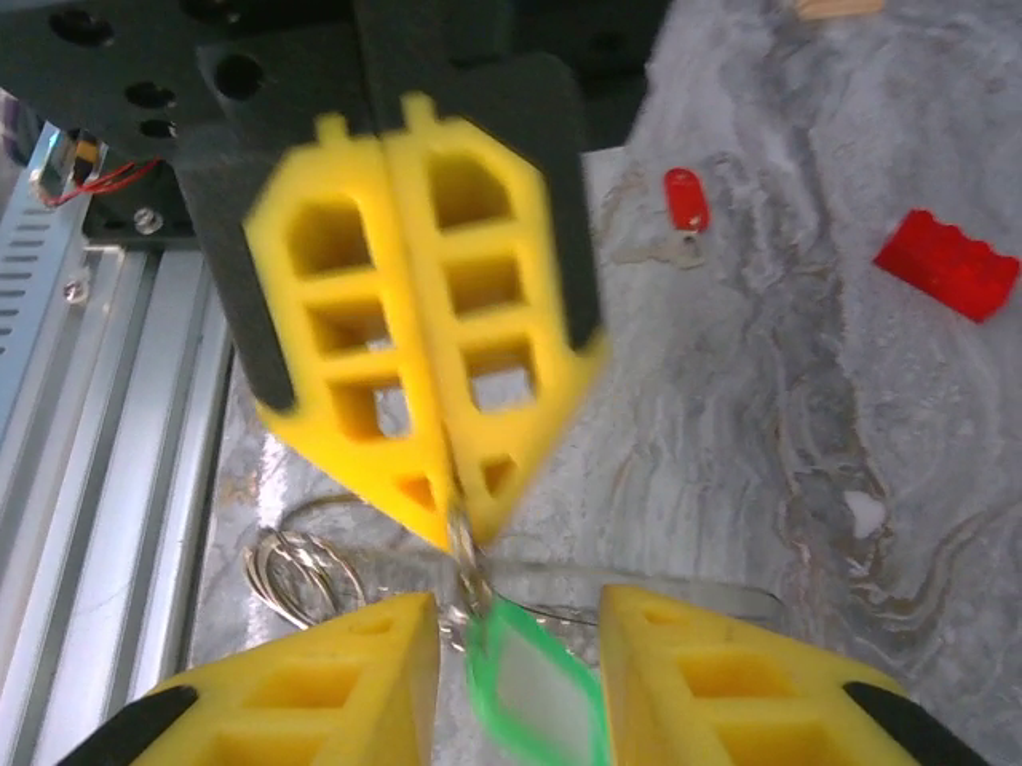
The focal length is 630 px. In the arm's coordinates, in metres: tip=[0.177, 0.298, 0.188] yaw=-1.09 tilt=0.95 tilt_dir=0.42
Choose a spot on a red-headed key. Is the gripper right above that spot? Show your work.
Red-headed key: pixel (684, 198)
Going straight down, the gripper lands at: (486, 687)
Gap right in the image ≈ 0.113 m
Gap up in the image ≈ 0.253 m
Image right, in the arm's axes = (cos(yaw), sin(yaw)) = (cos(-1.09), sin(-1.09)) = (0.462, -0.887)
Image up, in the arm's axes = (-sin(yaw), cos(yaw)) = (0.887, 0.462)
Move = gap right * image right + gap up * image up = 0.113 * (0.462, -0.887) + 0.253 * (0.887, 0.462) = (0.277, 0.017) m
Target = tip + move = (0.177, 0.298) + (0.277, 0.017) = (0.454, 0.315) m
Length of the move = sqrt(0.277^2 + 0.017^2) = 0.278 m
Lined up (within 0.02 m)? 0.278 >= 0.02, so no
